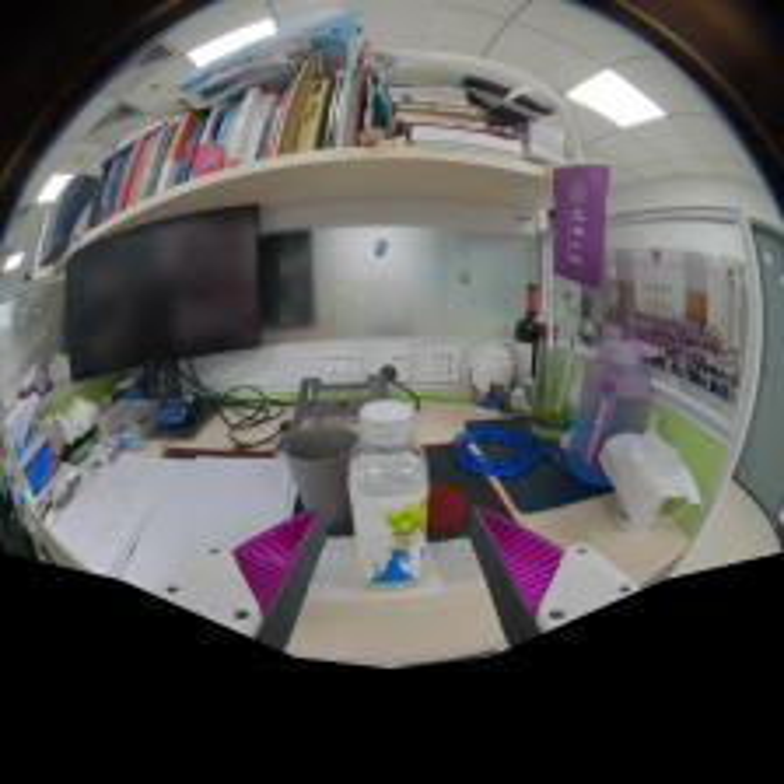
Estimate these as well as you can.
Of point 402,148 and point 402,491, point 402,148 is higher.
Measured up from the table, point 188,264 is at 0.349 m.
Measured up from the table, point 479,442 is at 0.000 m.
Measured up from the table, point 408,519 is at 0.107 m.
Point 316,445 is 0.078 m above the table.
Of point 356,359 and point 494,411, point 494,411 is lower.
